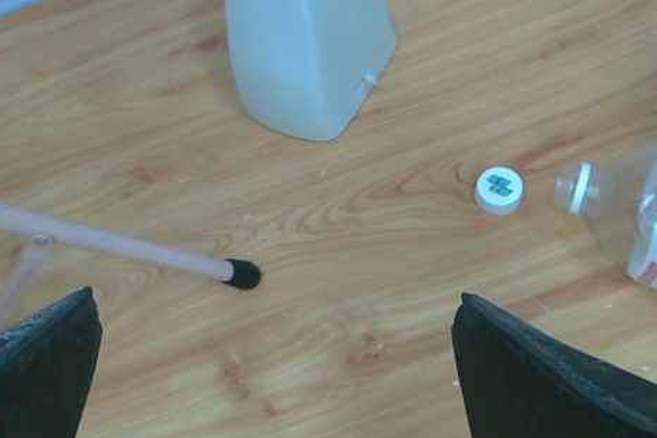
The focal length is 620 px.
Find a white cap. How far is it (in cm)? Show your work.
Position in the image: (498, 185)
Endpoints: (491, 213), (506, 168)
Span in the image = sqrt((506 - 491)^2 + (213 - 168)^2) = 47 px
Real span ≈ 3.2 cm
Depth = focal length * real span / span in the image = 620 * 3.2 / 47 = 42.2 cm
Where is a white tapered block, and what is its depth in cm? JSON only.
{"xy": [306, 7], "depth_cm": 36.5}
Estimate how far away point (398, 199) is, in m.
0.43
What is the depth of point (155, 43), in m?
0.54
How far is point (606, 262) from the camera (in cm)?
38.1
